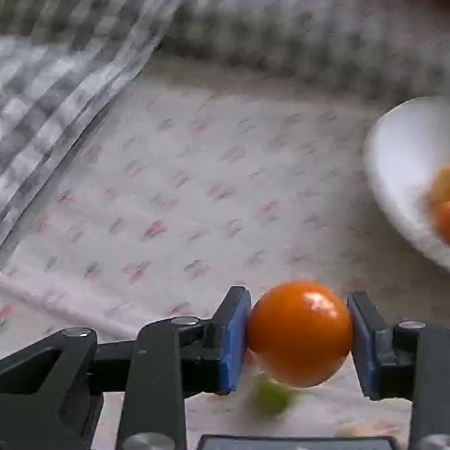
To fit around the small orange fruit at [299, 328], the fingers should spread 1.1 inches.
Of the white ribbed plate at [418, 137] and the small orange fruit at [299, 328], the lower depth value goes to the small orange fruit.
